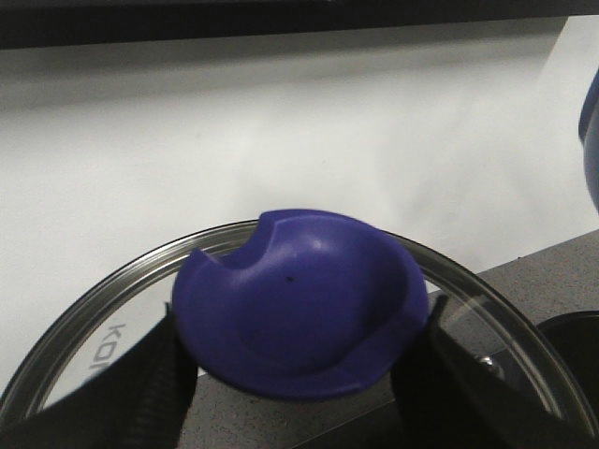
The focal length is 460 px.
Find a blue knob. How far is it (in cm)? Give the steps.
Position in the image: (309, 312)
Edges: (172, 304), (427, 304)
Apparent span = 427 - 172 = 255 px
Physical span ≈ 5.8 cm
Depth = focal length × physical span / apparent span = 460 × 5.8 / 255 = 10.5 cm
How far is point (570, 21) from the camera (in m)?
0.445
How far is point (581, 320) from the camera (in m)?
0.367
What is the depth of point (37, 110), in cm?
26.5
